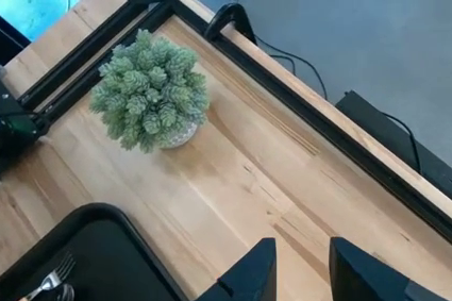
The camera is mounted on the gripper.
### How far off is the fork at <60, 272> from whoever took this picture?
Roughly 0.498 m

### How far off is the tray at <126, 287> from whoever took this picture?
Roughly 0.478 m

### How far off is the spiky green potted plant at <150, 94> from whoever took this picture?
Roughly 0.418 m

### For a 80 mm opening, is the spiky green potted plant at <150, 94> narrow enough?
No

